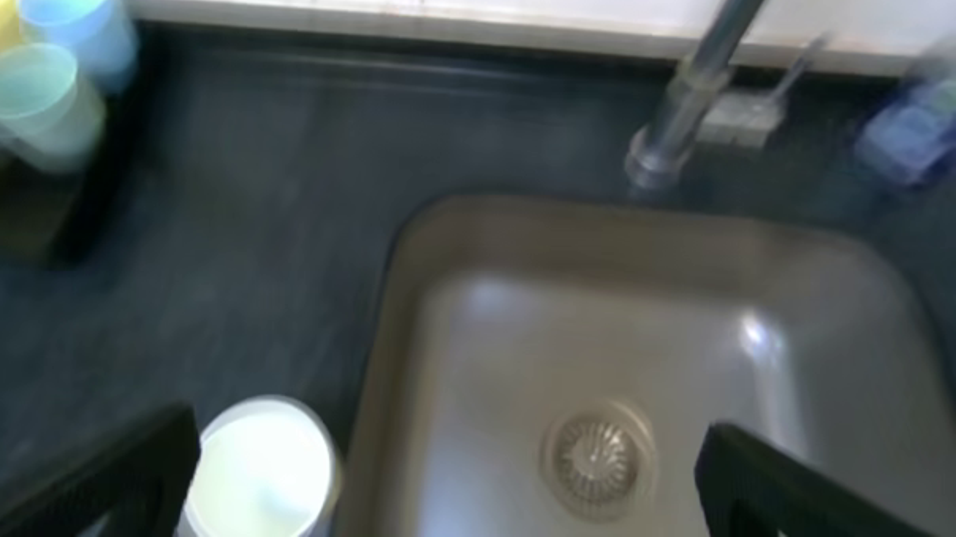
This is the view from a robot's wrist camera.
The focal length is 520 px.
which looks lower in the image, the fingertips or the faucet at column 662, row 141 the fingertips
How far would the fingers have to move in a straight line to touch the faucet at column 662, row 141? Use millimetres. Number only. 393
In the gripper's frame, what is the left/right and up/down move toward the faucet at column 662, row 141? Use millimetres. 170 to the right, 42 down
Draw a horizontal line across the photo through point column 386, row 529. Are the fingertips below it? no
